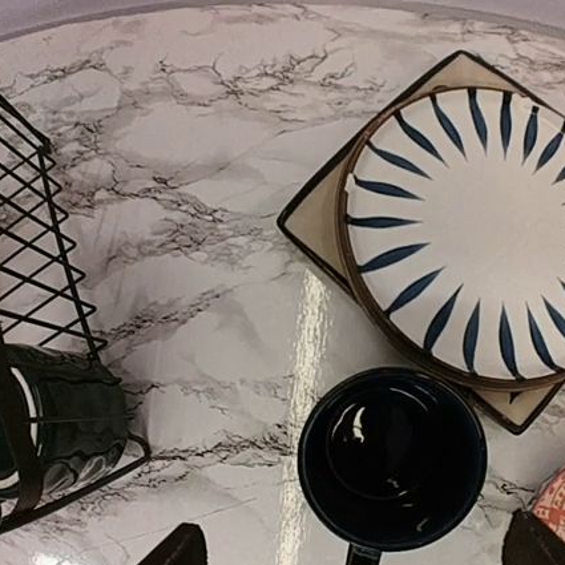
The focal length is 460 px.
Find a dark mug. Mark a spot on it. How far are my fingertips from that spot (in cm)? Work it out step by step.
Where the fingertips would meet: at (351, 548), depth ≈ 9.4 cm
Dark mug: at (391, 446), depth ≈ 28.1 cm
Forward = object depth − fingertip depth = 28.1 − 9.4 = 18.7 cm
Right of the fingertips ≈ 2.7 cm
Down from the fingertips ≈ 3.0 cm
Distance = √(forward² + right² + down²) = √(18.7² + 2.7² + 3.0²) = 19.1 cm
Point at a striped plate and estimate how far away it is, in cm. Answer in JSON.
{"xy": [488, 231], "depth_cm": 27.9}
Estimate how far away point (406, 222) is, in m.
0.278
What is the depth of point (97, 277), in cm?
30.6
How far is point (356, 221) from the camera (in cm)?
27.4
